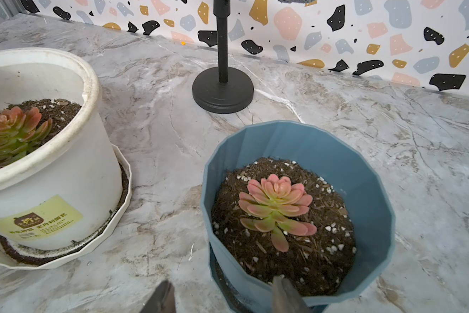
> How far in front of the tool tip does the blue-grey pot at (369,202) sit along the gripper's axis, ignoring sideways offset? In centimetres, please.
9.2 cm.
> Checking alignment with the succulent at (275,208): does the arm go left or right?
Right.
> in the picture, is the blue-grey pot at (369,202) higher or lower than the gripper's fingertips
Higher.
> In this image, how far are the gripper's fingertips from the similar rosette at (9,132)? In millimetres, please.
240 mm.
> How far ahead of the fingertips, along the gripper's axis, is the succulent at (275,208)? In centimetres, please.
9.6 cm.
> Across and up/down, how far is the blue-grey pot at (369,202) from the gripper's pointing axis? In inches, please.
4.4 in right, then 1.1 in down.
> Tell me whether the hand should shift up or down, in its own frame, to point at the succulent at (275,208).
Down.
